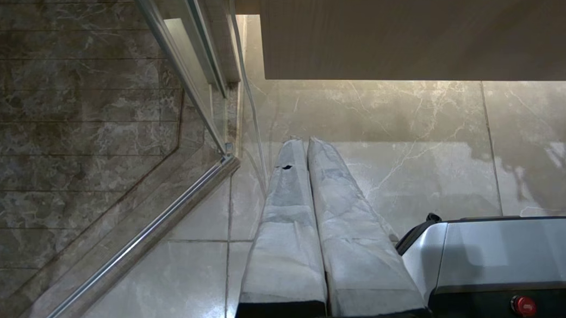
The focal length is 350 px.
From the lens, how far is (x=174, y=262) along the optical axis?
25.03 inches

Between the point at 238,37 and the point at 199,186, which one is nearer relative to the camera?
the point at 238,37

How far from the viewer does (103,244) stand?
620 mm

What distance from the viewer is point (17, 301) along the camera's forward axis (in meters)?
0.59

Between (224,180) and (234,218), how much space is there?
0.253 ft

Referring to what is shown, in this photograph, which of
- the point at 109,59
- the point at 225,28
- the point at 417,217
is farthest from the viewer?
the point at 109,59

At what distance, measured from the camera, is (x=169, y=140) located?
687 millimetres

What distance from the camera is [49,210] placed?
2.065ft

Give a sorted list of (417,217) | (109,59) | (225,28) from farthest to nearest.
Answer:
(109,59)
(417,217)
(225,28)

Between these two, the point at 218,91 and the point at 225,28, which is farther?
the point at 218,91

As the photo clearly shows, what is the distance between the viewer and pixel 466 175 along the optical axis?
66.1 cm

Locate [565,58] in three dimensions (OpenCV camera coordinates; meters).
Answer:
(0.371, -0.132, 0.476)

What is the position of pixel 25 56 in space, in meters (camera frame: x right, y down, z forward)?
(-0.526, -0.208, 0.711)

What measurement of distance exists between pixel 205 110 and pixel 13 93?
45.6 cm

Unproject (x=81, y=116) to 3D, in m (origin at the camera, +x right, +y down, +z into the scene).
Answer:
(-0.395, -0.083, 0.686)

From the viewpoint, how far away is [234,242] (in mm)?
650

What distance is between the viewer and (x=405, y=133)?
0.69 metres

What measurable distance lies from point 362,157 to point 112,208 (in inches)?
18.68

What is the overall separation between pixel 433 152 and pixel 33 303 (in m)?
0.76

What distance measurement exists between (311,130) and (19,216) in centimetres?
55.9

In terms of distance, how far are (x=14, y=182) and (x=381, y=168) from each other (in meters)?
0.68

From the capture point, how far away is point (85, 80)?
708 mm

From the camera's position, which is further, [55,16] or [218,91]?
[55,16]
